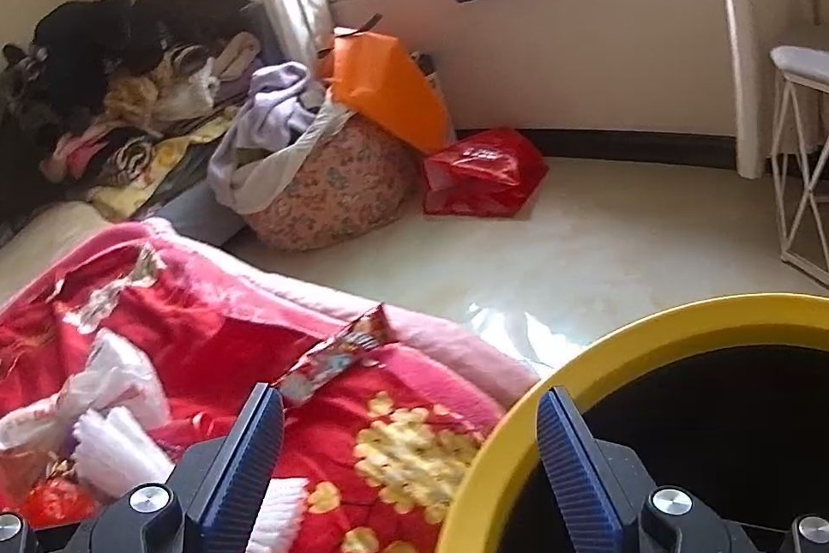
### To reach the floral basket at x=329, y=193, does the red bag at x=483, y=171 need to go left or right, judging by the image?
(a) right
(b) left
(b) left

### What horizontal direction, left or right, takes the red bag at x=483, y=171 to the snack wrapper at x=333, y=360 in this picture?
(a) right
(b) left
(b) left

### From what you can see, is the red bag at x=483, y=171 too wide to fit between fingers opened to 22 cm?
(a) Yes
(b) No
(a) Yes

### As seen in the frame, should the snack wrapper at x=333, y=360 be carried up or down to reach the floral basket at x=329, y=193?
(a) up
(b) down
(a) up

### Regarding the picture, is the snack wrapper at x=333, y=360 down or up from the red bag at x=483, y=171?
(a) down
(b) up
(a) down

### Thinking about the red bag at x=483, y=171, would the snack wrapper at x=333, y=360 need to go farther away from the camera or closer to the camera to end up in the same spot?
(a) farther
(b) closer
(a) farther

